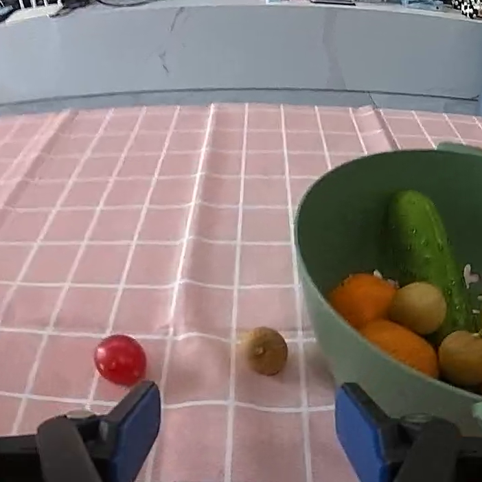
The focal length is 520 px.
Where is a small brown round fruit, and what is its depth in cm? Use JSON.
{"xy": [469, 358], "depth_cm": 20.6}
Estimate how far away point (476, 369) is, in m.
0.20
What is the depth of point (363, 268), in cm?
31.1
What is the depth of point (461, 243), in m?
0.32
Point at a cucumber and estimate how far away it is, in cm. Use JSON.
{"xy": [419, 239], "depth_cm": 26.9}
